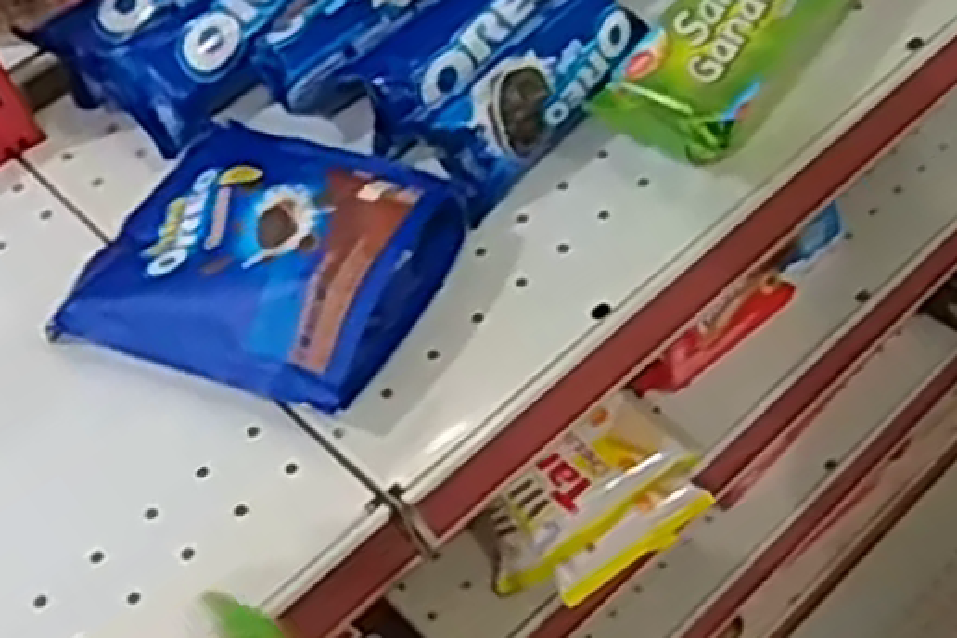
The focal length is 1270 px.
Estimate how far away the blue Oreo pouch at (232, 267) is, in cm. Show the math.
Endpoints: (48, 334), (464, 211)
True size ≈ 17.9 cm
Size in pixels = √((464 − 48)² + (334 − 211)²) = 434 px
Distance = focal length × true size ÷ size in pixels = 1270 × 17.9 ÷ 434 = 52.4 cm
